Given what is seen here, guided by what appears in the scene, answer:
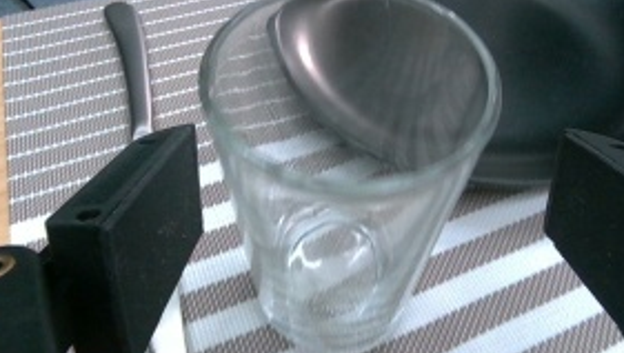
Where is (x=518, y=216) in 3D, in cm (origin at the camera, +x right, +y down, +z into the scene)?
(8.9, 1.7, 20.5)

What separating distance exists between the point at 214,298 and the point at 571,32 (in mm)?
234

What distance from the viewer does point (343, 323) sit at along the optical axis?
0.472 ft

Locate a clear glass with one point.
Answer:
(347,165)

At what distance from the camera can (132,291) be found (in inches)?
2.94

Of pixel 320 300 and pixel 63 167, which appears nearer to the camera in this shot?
pixel 320 300

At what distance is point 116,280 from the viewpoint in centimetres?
7.0

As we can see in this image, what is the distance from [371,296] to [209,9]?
21.8 cm

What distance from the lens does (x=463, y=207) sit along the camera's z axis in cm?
20.7

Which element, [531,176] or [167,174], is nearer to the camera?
[167,174]

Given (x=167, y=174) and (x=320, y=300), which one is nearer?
(x=167, y=174)

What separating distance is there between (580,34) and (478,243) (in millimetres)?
147

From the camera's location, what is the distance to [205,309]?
0.598 ft

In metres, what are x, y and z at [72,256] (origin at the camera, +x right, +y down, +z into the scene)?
(-0.033, 0.011, 0.069)

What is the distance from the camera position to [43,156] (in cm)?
22.1

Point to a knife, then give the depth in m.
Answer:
(134, 65), 0.246 m

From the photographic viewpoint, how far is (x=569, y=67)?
0.25m

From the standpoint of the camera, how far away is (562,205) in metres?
0.10

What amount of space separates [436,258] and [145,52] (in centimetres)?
18.0
